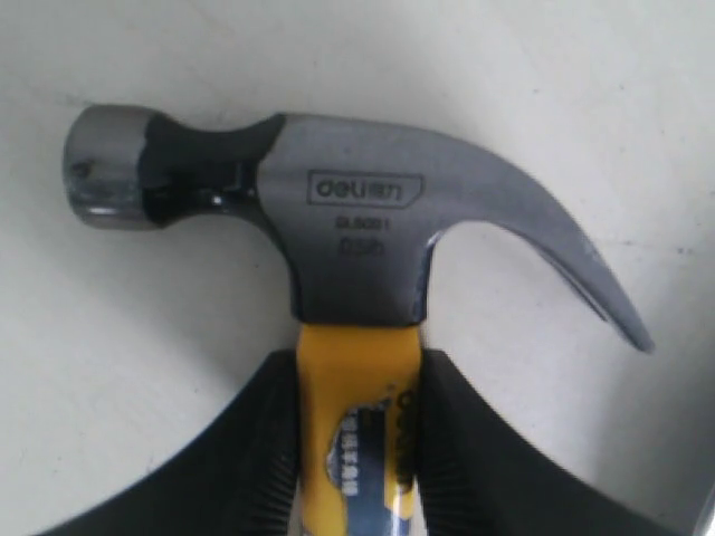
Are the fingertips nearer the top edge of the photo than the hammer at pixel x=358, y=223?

no

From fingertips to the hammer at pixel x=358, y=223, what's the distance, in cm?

4.1

